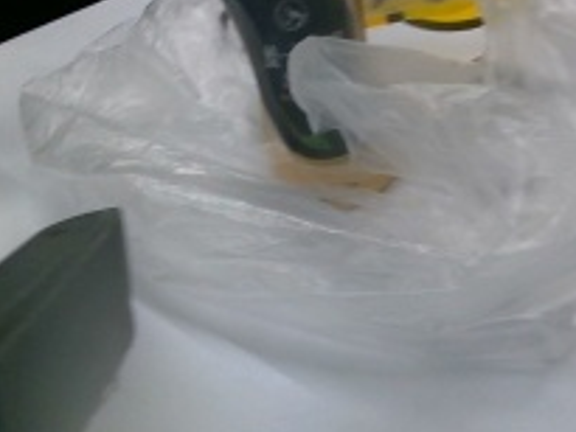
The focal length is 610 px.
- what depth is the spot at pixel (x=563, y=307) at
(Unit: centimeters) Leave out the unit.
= 20.9
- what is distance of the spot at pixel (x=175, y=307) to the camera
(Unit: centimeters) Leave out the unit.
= 26.0
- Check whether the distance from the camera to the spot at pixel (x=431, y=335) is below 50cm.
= Yep.
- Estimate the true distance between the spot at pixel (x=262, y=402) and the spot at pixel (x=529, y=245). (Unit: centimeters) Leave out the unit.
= 11.3
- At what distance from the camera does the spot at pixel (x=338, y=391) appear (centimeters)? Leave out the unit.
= 21.0
